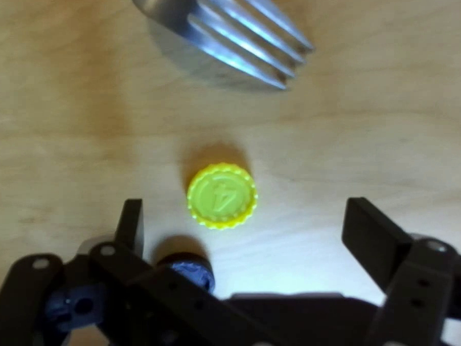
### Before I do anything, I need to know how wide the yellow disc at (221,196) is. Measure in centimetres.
3.2cm

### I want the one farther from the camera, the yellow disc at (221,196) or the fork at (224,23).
The yellow disc

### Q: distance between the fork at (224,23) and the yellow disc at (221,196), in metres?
0.074m

